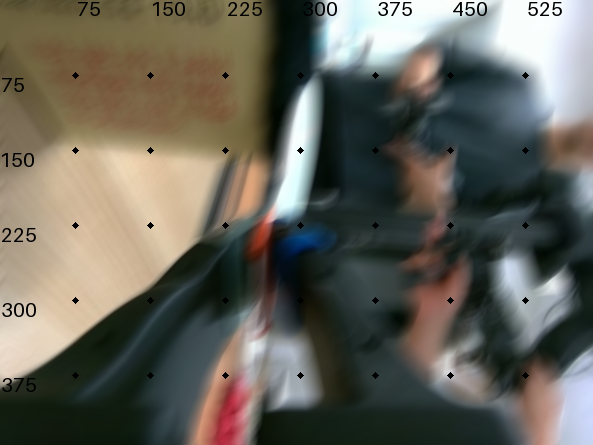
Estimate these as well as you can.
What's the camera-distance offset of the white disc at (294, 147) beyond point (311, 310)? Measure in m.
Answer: approximately 0.061 m
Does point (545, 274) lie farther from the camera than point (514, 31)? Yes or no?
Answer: no
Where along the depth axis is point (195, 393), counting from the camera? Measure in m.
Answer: approximately 0.086 m
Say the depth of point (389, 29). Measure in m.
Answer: approximately 2.830 m
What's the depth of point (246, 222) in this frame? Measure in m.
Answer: approximately 0.119 m
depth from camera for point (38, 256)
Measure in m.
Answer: approximately 0.161 m
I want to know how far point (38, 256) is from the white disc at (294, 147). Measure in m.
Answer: approximately 0.125 m
